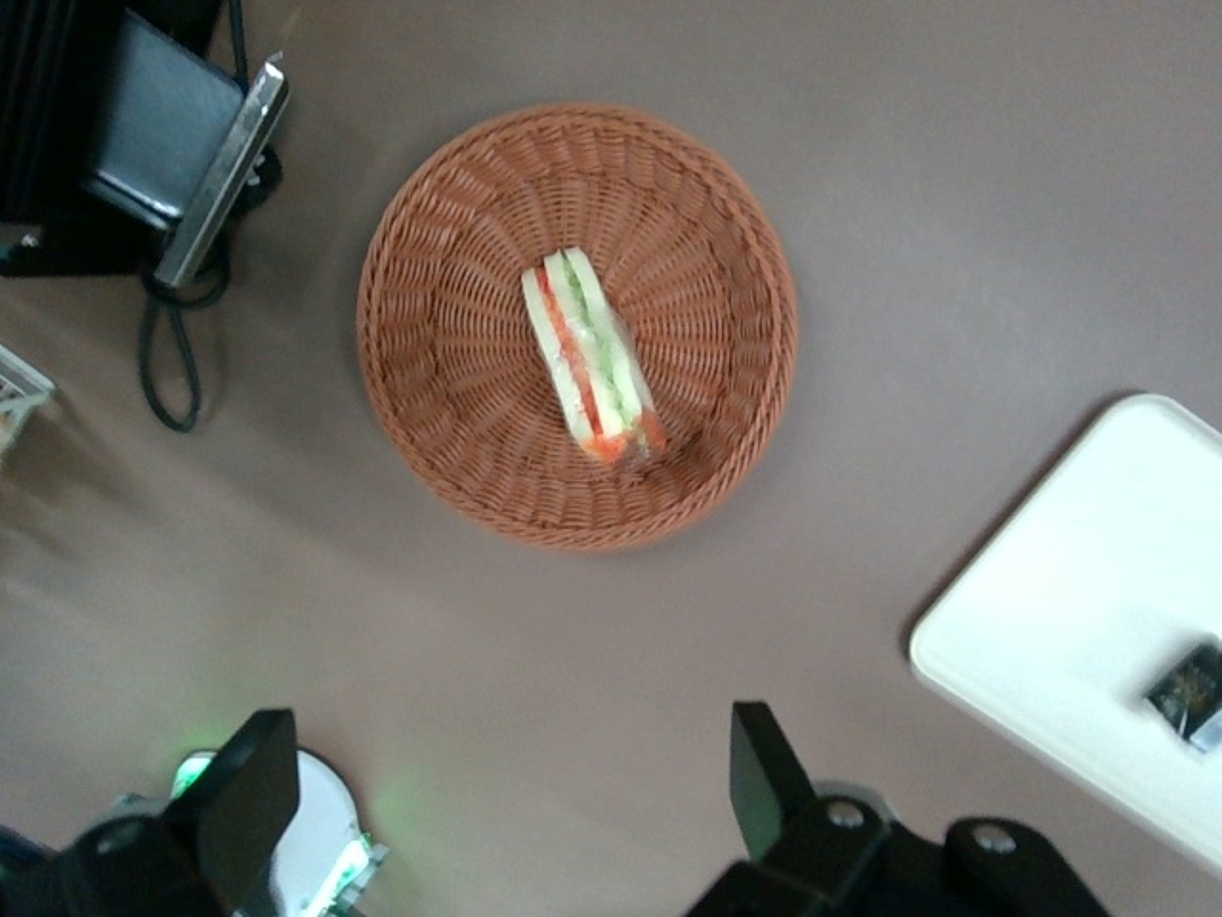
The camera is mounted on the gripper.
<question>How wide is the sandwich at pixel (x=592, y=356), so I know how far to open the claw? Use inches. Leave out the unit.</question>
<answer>2.1</answer>
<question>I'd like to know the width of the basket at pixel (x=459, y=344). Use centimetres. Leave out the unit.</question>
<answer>29.5</answer>
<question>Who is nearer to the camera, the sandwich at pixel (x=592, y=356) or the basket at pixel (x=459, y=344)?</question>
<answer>sandwich</answer>
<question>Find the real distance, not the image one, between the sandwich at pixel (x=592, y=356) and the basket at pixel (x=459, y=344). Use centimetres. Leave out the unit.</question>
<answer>13.8</answer>
